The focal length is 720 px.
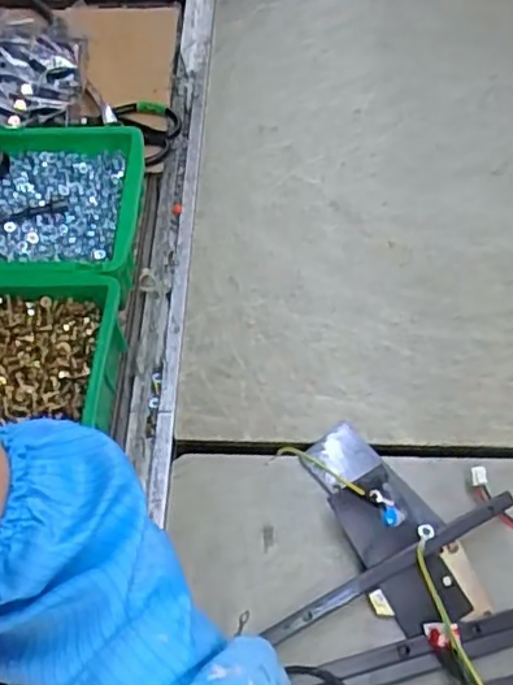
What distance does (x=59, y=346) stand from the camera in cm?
59.2

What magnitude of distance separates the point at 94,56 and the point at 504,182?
19.20 inches

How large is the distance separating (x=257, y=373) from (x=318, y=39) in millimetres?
487

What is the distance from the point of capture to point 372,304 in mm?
686

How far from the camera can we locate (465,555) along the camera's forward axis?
551mm

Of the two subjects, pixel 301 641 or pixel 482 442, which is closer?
pixel 301 641

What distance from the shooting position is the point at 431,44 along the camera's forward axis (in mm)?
900

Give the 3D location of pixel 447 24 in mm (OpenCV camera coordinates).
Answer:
(254, -422, 934)

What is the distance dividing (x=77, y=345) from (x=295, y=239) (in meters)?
0.255

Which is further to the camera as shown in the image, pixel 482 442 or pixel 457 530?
pixel 482 442

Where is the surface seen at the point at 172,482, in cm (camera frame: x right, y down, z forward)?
(-6.9, 11.3, 59.8)

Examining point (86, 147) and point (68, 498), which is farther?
point (86, 147)

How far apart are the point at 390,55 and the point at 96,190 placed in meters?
0.431

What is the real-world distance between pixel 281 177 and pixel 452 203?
7.19 inches

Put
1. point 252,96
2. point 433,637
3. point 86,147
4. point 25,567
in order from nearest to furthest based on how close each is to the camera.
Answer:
point 25,567, point 433,637, point 86,147, point 252,96

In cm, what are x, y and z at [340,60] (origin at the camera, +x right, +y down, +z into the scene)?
(10.5, -34.9, 87.5)

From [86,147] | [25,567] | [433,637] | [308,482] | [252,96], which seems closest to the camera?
[25,567]

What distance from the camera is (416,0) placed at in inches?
37.59

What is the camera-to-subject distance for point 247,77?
2.790 feet

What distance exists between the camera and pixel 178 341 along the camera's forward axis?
66.8 cm

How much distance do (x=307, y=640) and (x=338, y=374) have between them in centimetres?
21.7

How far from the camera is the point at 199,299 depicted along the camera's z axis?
2.256 ft

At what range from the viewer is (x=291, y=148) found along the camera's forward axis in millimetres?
799
